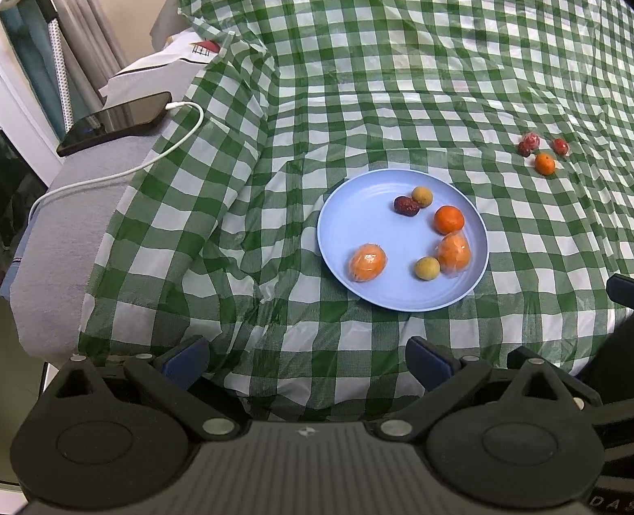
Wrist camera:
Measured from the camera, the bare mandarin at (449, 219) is thirty-three centimetres away.
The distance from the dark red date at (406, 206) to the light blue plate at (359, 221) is six centimetres.
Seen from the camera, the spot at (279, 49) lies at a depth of fifty-three centimetres.
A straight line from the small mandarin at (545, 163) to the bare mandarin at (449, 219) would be twenty-four centimetres long.
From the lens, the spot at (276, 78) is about fifty-five centimetres away.
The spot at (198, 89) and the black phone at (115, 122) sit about fourteen centimetres from each other.
